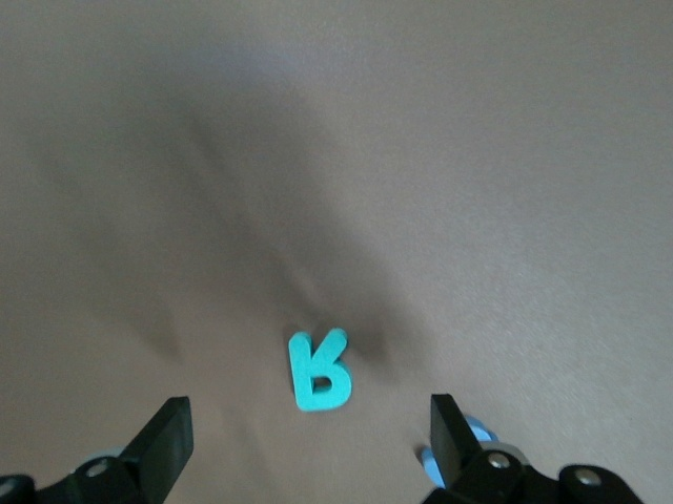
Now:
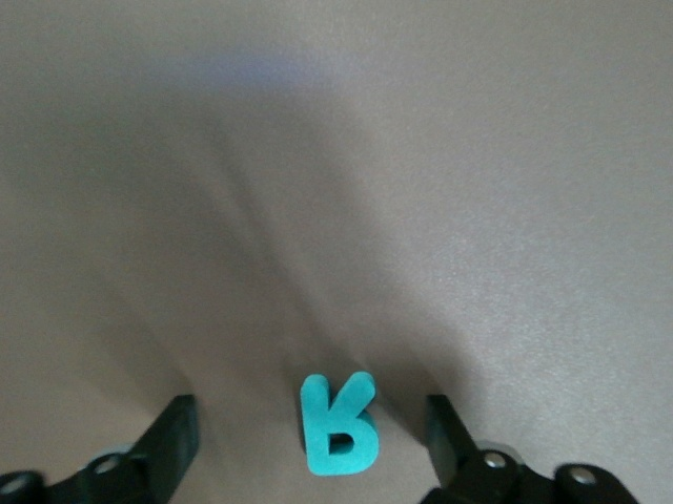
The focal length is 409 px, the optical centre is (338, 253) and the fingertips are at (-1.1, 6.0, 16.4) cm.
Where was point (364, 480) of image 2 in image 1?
[342, 414]
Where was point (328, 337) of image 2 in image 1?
[307, 299]
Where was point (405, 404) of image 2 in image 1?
[373, 351]
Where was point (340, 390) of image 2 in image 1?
[320, 344]
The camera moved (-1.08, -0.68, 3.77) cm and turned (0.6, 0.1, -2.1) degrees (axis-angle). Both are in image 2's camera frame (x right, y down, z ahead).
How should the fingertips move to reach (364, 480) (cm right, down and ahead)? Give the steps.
Same point in image 1: (342, 414)
Lens distortion: small
Corrected for the turn = (342, 414) rotated by (-0.6, -0.1, 2.1) degrees = (335, 419)
Parallax in y = 419 - 480 = -61 px
Pixels from centre = 419 - 253 = 166 px
Depth = (focal length × move down - pixels from centre × move ahead) / parallax = (409 × (-0.68) - 166 × 3.77) / (-61) = (-278.12 - 625.82) / (-61) = -903.94 / (-61) = 14.8 cm
Right of the camera = (x - centre x) × depth / focal length = (364 - 338) × 14.8 / 409 = 0.9 cm
Down from the camera = (y - centre y) × depth / focal length = (480 - 253) × 14.8 / 409 = 8.2 cm
Offset = (right, down, depth) - fingertips = (0.9, 8.2, 14.8) - (-1.1, 6.0, 16.4) = (2.0, 2.2, -1.6) cm
Between the fingers? no
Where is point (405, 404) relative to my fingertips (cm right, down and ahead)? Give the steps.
Same point in image 1: (373, 351)
Lens distortion: small
Corrected for the turn = (373, 351) rotated by (-0.6, -0.1, 2.1) degrees = (369, 357)
Parallax in y = 357 - 404 = -47 px
Pixels from centre = 357 - 253 = 104 px
Depth = (focal length × move down - pixels from centre × move ahead) / parallax = (409 × (-0.68) - 104 × 3.77) / (-47) = (-278.12 - 392.08) / (-47) = -670.2 / (-47) = 14.3 cm
Right of the camera = (x - centre x) × depth / focal length = (405 - 338) × 14.3 / 409 = 2.3 cm
Down from the camera = (y - centre y) × depth / focal length = (404 - 253) × 14.3 / 409 = 5.3 cm
Offset = (right, down, depth) - fingertips = (2.3, 5.3, 14.3) - (-1.1, 6.0, 16.4) = (3.4, -0.7, -2.1) cm
Between the fingers? maybe
